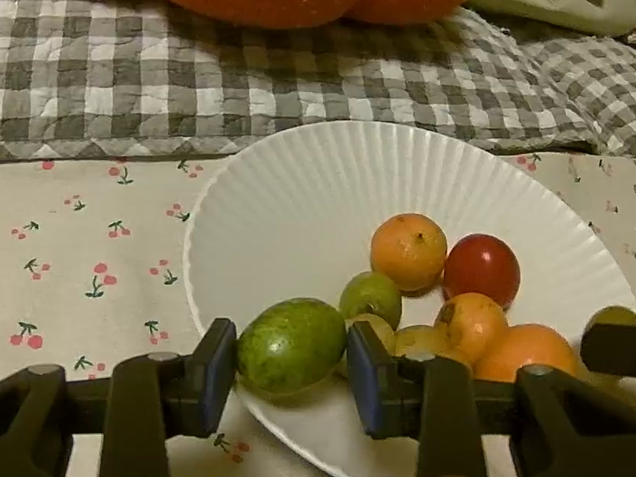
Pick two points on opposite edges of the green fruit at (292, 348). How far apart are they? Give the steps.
Physical span ≈ 2.5 cm
Endpoints: (272, 307), (310, 384)
Span in the image = √((310 - 272)² + (384 - 307)²) = 86 px
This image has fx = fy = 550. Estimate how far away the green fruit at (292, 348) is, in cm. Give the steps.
Depth = focal length · physical span / span in the image = 550 · 2.5 / 86 = 16.0 cm
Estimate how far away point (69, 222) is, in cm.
25.0
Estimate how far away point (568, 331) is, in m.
0.231
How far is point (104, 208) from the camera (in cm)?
25.9
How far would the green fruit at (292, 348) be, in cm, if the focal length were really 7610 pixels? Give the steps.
Depth = focal length · physical span / span in the image = 7610 · 2.5 / 86 = 221.2 cm
